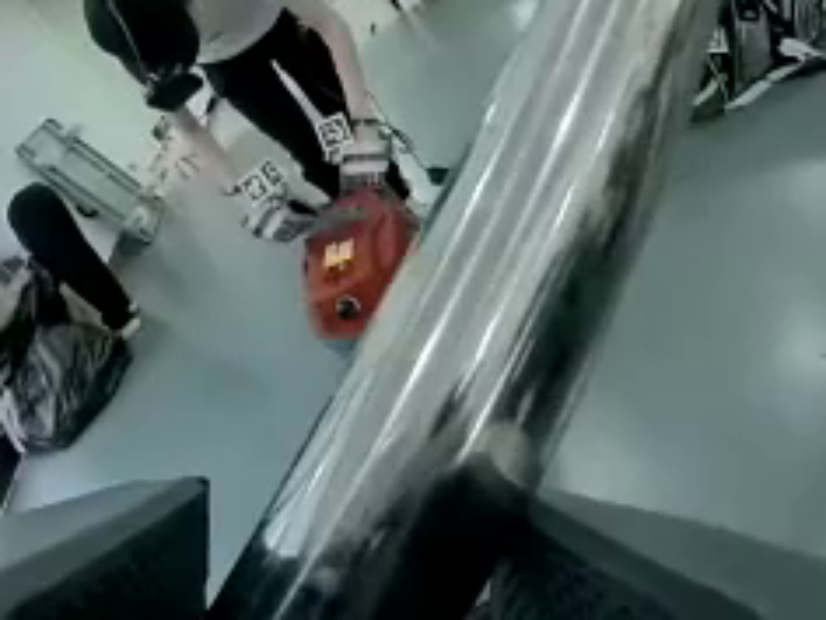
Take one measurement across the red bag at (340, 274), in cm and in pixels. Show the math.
True size ~ 29.7 cm
Opposite edges: (312, 327), (386, 192)
Size in pixels = sqrt((386 - 312)**2 + (327 - 192)**2) = 154 px
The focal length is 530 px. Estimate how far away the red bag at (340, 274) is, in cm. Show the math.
Distance = focal length * true size / size in pixels = 530 * 29.7 / 154 = 102.2 cm
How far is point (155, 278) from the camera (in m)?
3.030
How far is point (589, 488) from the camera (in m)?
0.814
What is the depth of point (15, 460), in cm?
234.7
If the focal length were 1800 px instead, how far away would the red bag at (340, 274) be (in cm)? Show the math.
Distance = focal length * true size / size in pixels = 1800 * 29.7 / 154 = 347.1 cm
